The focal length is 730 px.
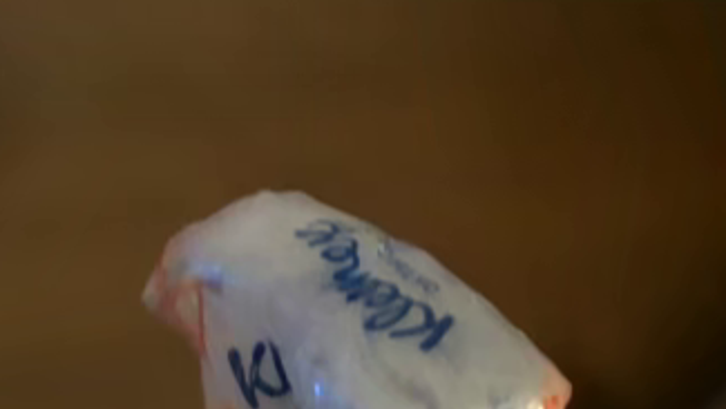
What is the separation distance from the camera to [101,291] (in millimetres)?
249

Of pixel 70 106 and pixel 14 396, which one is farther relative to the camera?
pixel 70 106

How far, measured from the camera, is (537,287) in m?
0.315

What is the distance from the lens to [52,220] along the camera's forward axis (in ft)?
0.819

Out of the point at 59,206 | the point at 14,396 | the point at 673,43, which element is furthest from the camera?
the point at 673,43

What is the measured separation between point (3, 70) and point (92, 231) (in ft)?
0.205

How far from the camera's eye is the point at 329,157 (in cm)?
29.4

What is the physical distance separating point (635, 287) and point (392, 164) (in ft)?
0.438

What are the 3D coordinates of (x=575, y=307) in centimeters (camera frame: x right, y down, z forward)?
(9.6, 4.6, 31.9)

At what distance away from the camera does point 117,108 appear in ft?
0.880

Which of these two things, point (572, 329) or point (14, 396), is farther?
point (572, 329)

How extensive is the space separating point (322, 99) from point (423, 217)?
2.50 inches

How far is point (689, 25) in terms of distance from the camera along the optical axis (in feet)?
1.305

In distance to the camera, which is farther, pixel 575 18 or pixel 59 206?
pixel 575 18

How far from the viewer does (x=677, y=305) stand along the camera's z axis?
342 millimetres

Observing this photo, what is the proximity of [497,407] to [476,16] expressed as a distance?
29.3 centimetres

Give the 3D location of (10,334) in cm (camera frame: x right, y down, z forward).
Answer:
(-11.2, 4.2, 23.6)

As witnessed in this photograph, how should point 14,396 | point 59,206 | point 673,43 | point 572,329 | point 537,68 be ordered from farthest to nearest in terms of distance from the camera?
point 673,43 → point 537,68 → point 572,329 → point 59,206 → point 14,396

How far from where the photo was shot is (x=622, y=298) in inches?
12.98

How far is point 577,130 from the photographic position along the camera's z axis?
1.137 ft

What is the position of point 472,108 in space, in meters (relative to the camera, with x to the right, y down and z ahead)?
(0.050, -0.043, 0.327)

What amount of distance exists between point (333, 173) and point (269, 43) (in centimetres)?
5.8

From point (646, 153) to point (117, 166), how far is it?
250mm
